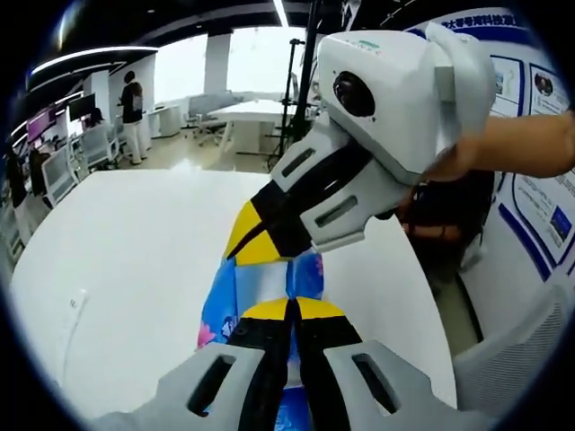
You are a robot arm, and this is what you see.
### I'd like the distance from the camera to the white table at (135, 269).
Roughly 21.1 cm from the viewpoint.

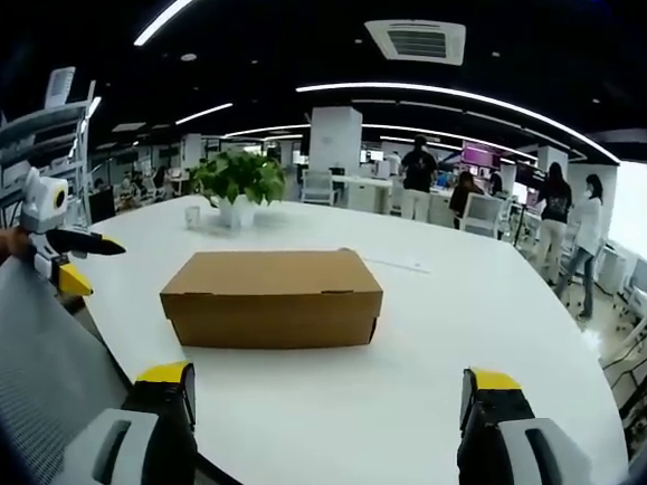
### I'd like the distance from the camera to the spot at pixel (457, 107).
Roughly 410.7 cm from the viewpoint.

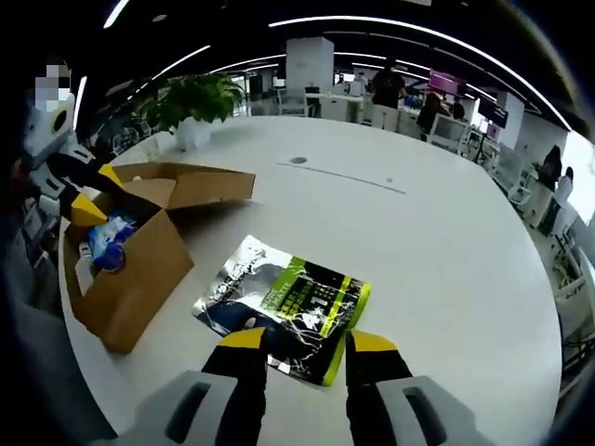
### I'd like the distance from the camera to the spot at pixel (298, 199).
Roughly 32.3 cm from the viewpoint.

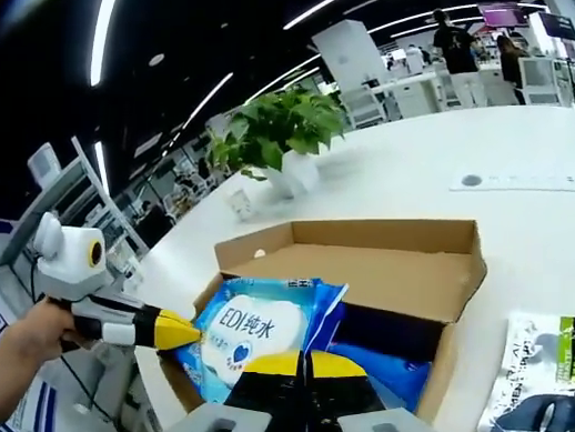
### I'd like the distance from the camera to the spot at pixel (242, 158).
Roughly 59.3 cm from the viewpoint.

